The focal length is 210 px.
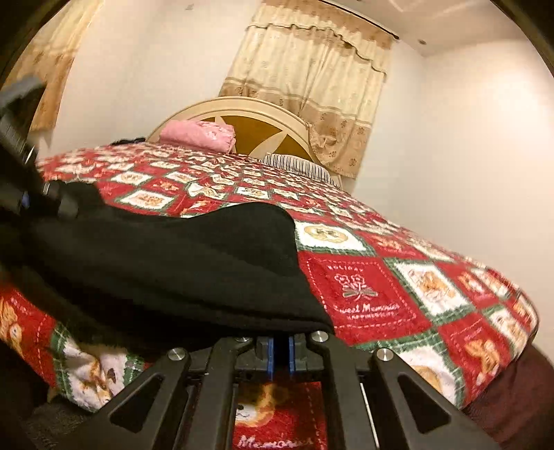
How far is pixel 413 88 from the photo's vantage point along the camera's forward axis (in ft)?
4.96

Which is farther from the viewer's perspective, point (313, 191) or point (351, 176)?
point (351, 176)

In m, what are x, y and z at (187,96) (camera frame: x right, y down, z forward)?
(-0.859, -1.329, 1.528)

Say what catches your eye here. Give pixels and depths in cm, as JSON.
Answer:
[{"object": "striped pillow", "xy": [294, 164], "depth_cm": 156.6}, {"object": "blanket", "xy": [364, 294], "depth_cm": 14.8}, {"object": "cream headboard", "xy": [242, 114], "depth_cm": 164.2}, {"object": "pants", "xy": [166, 263], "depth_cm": 9.5}]

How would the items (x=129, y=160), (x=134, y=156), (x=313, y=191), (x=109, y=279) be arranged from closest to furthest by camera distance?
(x=109, y=279), (x=129, y=160), (x=134, y=156), (x=313, y=191)

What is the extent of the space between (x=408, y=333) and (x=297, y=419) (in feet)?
0.31

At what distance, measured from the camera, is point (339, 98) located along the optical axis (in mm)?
1665

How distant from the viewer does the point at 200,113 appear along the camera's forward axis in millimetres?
1600

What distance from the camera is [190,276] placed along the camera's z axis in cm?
9.4

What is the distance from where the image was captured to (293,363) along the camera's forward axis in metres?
0.07

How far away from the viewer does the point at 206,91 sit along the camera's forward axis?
5.062ft

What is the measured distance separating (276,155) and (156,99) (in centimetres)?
137.3

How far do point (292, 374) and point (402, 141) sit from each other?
2.31 metres

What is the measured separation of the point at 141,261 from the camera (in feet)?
0.29

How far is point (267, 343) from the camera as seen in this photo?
0.264ft

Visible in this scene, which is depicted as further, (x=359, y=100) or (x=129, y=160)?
(x=359, y=100)

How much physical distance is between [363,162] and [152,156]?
6.070ft

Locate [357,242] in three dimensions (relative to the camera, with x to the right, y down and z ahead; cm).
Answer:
(9.3, 0.5, 23.8)
